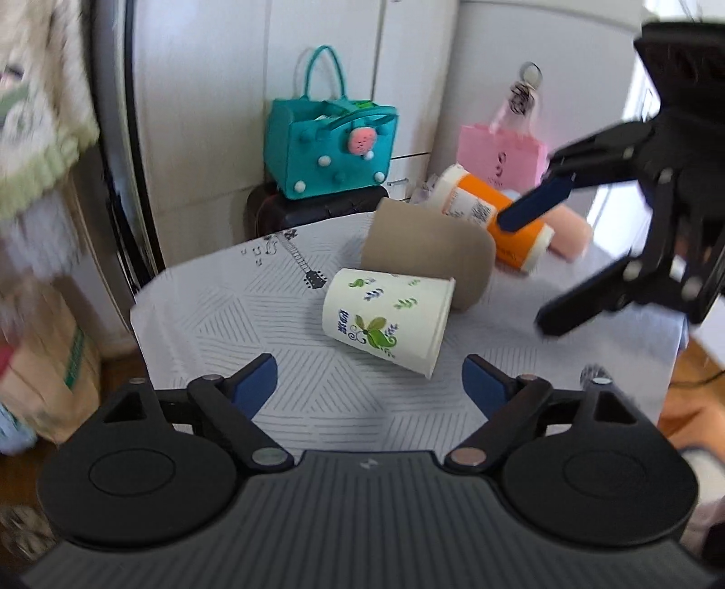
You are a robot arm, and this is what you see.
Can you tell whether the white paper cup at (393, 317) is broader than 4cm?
Yes
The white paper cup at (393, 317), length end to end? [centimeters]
8.1cm
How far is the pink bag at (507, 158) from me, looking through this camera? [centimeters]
92.8cm
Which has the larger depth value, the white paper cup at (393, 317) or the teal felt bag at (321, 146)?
The teal felt bag
